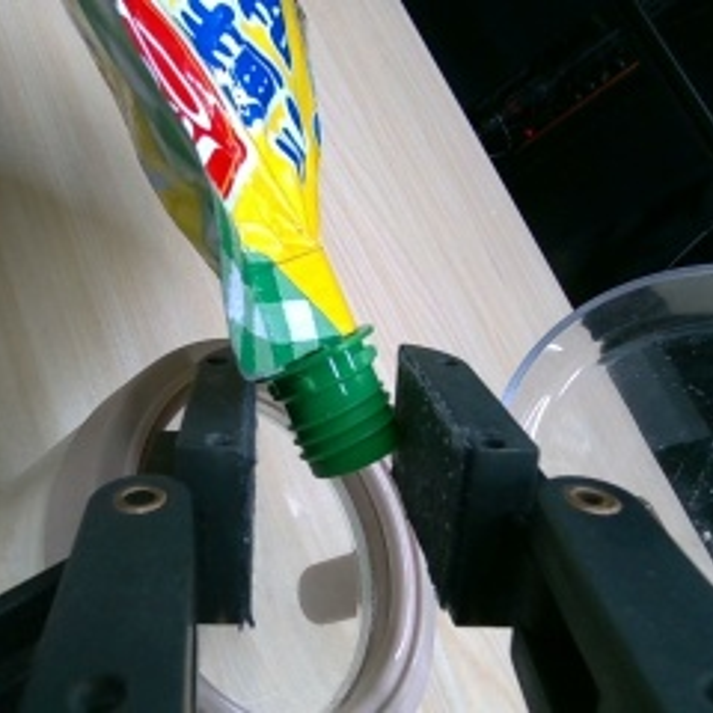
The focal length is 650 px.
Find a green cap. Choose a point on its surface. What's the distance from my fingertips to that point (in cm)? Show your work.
Where the fingertips would meet: pixel (320, 393), depth ≈ 11.2 cm
Green cap: pixel (328, 393), depth ≈ 9.0 cm
Ahead = object depth - fingertip depth = 9.0 - 11.2 = -2.2 cm
Right of the fingertips ≈ -0.1 cm
Down from the fingertips ≈ -0.1 cm
Total distance = √(ahead² + right² + down²) = √((-2.2)² + (-0.1)² + (-0.1)²) = 2.2 cm
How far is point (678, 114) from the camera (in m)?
1.027
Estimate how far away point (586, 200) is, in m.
1.806
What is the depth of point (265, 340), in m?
0.088
